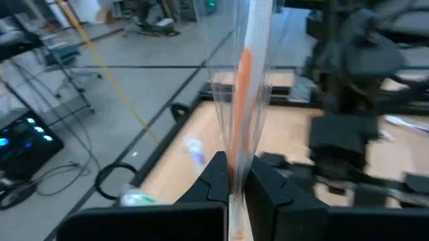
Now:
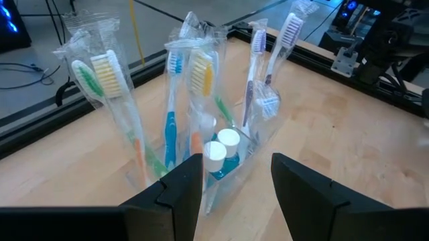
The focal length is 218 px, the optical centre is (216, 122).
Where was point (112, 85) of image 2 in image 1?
out of view
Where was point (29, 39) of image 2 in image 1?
[61, 141]
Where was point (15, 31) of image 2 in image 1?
[50, 139]
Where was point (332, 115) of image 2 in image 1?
[297, 150]
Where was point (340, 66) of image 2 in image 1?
[296, 93]
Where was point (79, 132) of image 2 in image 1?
out of view
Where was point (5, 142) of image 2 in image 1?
out of view
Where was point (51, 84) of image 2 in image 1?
[89, 174]
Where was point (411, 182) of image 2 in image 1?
hidden
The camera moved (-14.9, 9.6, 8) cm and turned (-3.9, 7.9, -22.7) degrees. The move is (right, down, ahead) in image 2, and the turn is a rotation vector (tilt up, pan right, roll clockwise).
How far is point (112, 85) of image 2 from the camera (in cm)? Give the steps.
Match in image 1: out of view, so can't triangulate
Depth: about 14.1 cm
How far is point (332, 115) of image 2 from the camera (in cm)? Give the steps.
Match in image 1: (297, 150)
Lens distortion: small
With the camera's turn undone = (297, 150) rotated by (3.9, -7.9, 22.7) degrees = (251, 157)
Parallax in x = 251 - 332 = -81 px
Pixels from centre = 251 - 216 = 35 px
Depth = (focal length * move right - pixels from centre * move ahead) / parallax = (218 * (-14.9) - 35 * 8) / (-81) = (-3248.2 - 280) / (-81) = -3528.2 / (-81) = 43.6 cm
